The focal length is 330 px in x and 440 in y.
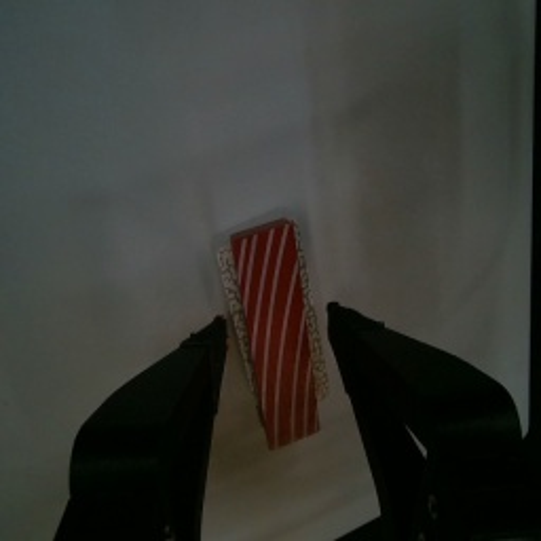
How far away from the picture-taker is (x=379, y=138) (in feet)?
0.489

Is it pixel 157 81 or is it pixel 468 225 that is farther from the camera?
pixel 468 225

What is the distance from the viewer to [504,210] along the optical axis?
0.166 m

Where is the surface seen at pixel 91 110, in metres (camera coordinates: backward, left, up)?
(-0.129, 0.071, 0.048)

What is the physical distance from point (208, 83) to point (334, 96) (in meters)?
0.054

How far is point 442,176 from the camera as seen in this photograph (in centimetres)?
15.7

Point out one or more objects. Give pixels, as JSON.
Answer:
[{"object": "assembled salmon sushi", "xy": [282, 330]}]

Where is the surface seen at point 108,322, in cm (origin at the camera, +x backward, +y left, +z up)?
(-14.6, 7.2, -1.6)

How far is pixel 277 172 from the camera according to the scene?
145 mm

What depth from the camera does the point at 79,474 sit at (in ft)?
0.226

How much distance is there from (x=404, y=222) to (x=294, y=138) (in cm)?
6.2

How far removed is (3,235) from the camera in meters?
0.133

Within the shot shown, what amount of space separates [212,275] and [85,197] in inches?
2.24

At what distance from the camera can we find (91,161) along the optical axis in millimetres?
132

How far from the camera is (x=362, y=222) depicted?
0.156m

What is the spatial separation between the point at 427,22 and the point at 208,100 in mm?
98

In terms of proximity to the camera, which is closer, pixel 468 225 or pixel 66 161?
pixel 66 161
